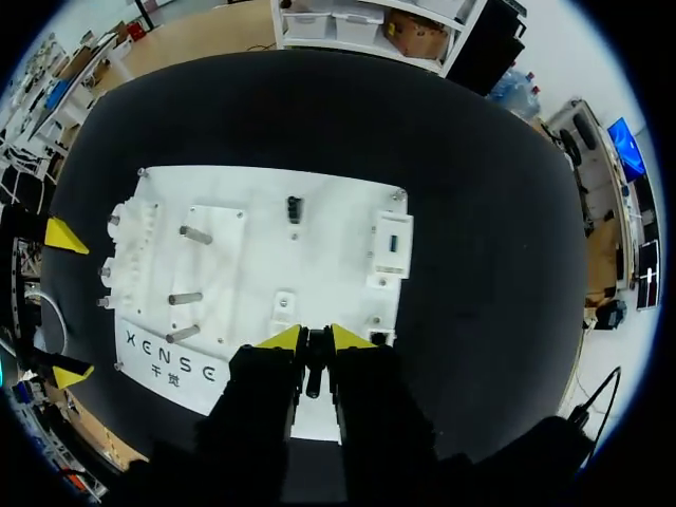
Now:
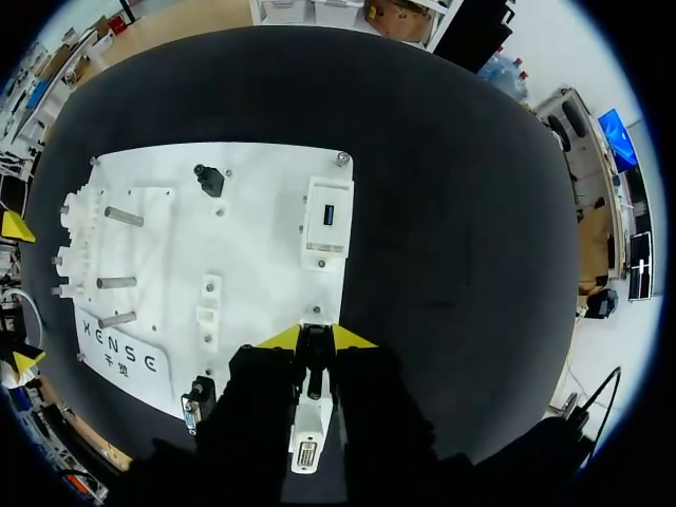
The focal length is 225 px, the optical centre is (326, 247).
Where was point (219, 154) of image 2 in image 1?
[289, 182]
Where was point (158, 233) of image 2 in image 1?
[228, 252]
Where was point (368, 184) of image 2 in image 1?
[416, 216]
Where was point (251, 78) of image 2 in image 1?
[308, 108]
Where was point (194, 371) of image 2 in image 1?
hidden
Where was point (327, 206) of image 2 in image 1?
[393, 236]
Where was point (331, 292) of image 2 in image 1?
[388, 305]
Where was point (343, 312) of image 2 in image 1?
[397, 322]
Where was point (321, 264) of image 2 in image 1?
[382, 283]
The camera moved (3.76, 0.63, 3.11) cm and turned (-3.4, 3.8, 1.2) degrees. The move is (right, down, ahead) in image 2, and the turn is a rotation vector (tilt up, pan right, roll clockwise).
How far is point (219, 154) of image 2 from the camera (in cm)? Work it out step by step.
In image 1: (289, 182)
Lens distortion: too large to triangulate
Depth ≈ 15.2 cm
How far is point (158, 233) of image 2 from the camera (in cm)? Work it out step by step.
In image 1: (228, 252)
Lens distortion: too large to triangulate
Depth ≈ 14.0 cm
